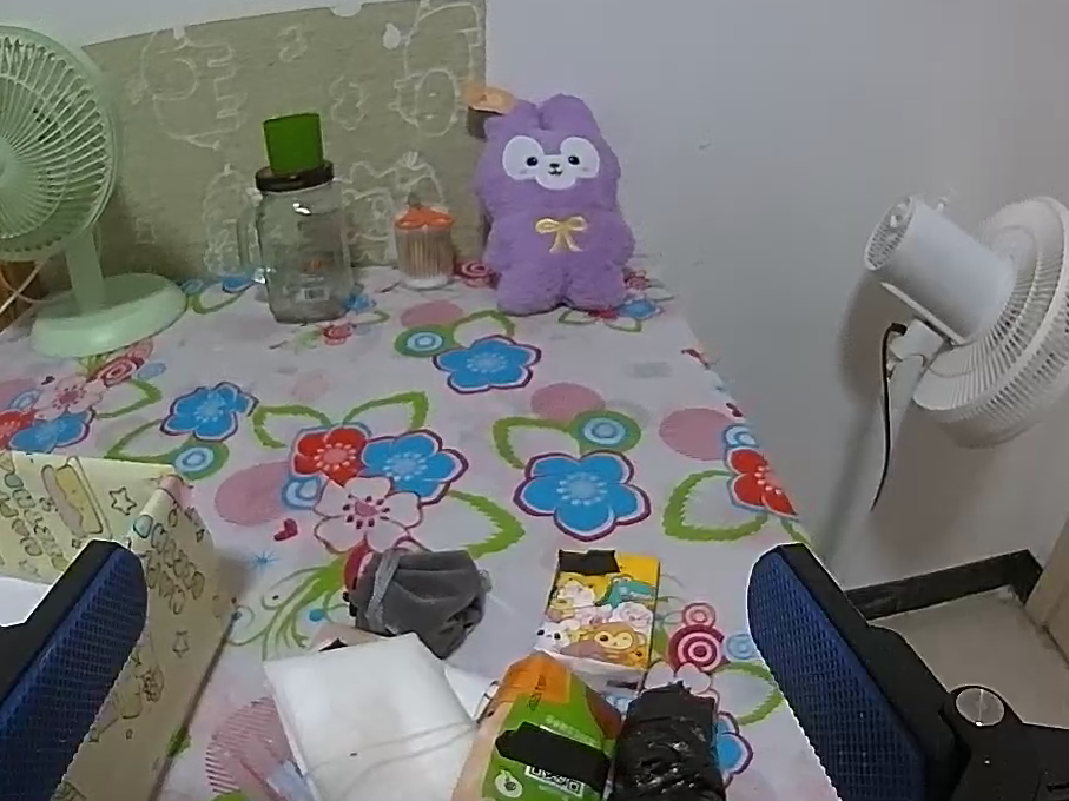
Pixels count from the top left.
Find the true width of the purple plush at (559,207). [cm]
12.8 centimeters
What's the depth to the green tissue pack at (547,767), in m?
0.228 meters
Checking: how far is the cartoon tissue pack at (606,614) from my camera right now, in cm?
30.6 centimeters
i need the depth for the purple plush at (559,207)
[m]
0.638 meters
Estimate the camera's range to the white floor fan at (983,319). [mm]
596 millimeters
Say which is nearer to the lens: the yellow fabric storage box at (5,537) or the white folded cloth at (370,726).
the white folded cloth
